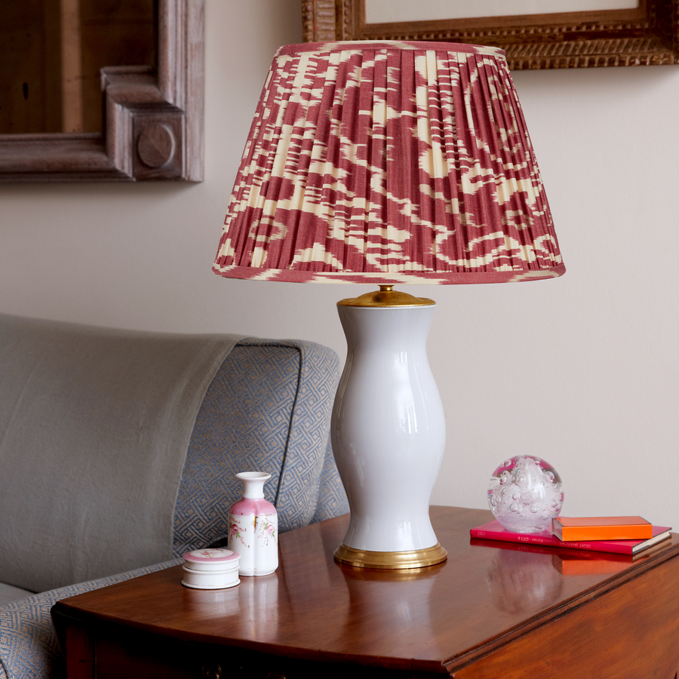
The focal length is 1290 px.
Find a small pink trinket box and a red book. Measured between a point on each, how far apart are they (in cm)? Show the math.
Small pink trinket box: at (210, 569), depth ~ 141.4 cm
Red book: at (554, 541), depth ~ 155.5 cm
Difference in the image plane ~ 39.9 cm
Depth difference = 155.5 - 141.4 = 14.1 cm
Distance = sqrt(difference in the image plane**2 + depth difference**2) = sqrt(39.9**2 + 14.1**2) = 42.3 cm
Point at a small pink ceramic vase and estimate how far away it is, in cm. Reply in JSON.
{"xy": [254, 526], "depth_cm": 146.2}
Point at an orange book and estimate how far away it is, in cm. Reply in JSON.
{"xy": [601, 528], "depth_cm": 153.7}
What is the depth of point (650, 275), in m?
1.787
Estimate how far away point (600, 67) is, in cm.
178.6
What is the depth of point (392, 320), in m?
1.456
